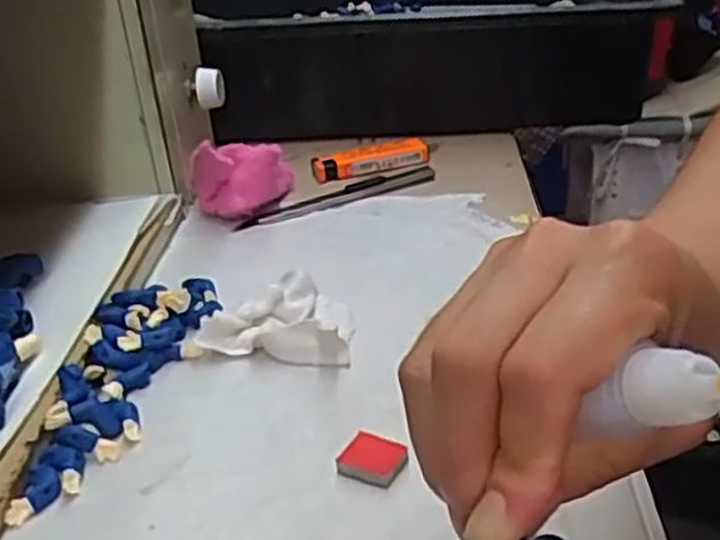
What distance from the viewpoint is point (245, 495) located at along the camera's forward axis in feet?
1.029

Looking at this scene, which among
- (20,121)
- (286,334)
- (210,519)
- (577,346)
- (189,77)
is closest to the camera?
(577,346)

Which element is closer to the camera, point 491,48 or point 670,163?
point 491,48

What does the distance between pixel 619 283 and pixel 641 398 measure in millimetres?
25

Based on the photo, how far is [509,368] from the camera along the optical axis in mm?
173

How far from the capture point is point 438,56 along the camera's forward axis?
1.917 feet

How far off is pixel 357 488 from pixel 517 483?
0.146m

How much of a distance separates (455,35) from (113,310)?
309 millimetres

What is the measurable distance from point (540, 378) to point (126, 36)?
0.375 m

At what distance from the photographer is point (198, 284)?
1.450 feet

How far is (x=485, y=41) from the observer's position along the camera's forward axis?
1.884 feet

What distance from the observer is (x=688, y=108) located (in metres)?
1.296

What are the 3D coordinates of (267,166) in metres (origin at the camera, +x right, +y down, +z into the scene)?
(-0.056, -0.063, 0.513)

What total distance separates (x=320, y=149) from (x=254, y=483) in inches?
14.17

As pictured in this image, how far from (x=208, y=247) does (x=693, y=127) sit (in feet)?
3.353

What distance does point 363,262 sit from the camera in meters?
0.465

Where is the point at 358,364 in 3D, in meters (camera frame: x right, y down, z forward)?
(0.000, 0.043, 0.383)

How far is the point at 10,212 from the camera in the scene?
1.700 ft

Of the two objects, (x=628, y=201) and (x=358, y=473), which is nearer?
(x=358, y=473)

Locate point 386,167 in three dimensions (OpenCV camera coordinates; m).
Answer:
(0.018, -0.071, 0.584)

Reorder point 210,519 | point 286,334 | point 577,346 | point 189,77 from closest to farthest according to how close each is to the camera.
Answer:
1. point 577,346
2. point 210,519
3. point 286,334
4. point 189,77

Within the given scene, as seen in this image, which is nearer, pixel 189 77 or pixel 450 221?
pixel 450 221

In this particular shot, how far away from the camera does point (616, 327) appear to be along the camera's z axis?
0.175 meters
